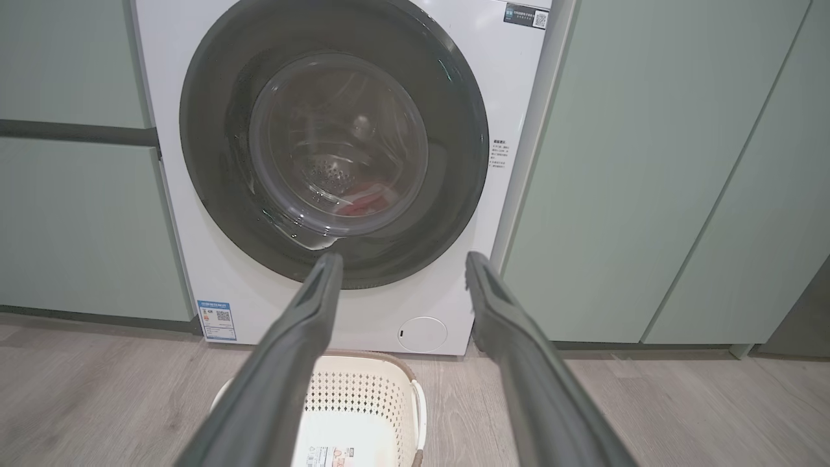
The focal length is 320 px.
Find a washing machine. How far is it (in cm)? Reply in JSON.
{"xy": [338, 106], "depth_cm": 52.8}
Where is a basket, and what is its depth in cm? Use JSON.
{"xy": [364, 414], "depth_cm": 61.0}
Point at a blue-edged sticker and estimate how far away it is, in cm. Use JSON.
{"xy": [214, 310], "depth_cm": 67.4}
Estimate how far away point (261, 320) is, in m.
0.689
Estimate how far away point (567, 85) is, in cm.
51.0
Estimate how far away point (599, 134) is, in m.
0.549
